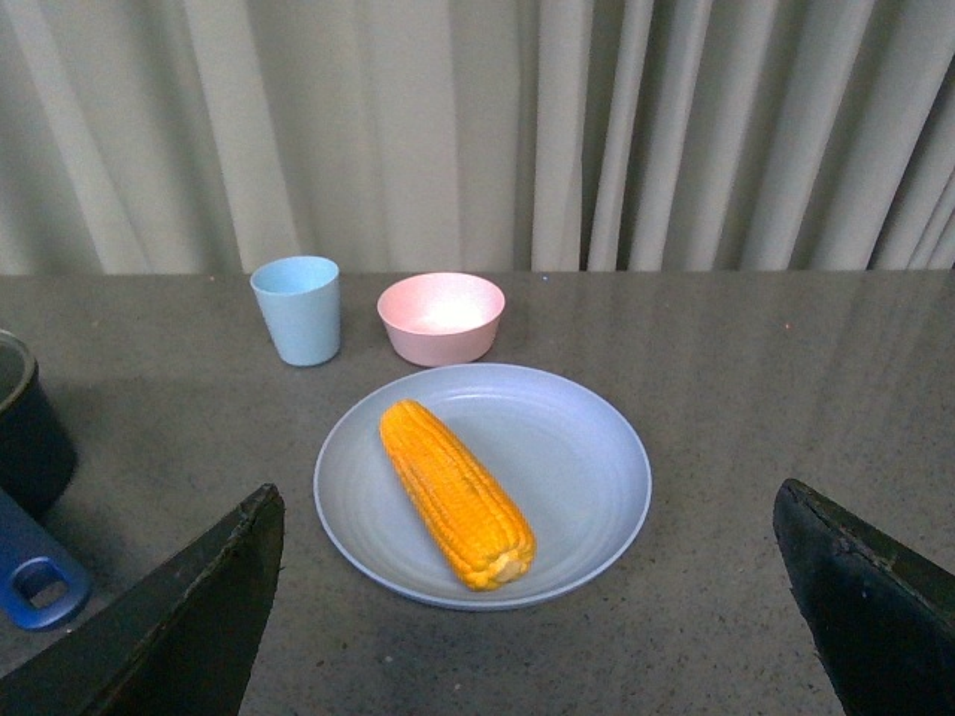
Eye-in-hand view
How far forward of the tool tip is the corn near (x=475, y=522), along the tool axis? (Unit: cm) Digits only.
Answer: 17.2
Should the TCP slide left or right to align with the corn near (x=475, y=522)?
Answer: left
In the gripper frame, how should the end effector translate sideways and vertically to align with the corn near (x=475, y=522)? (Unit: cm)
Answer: left 1.0, down 17.7
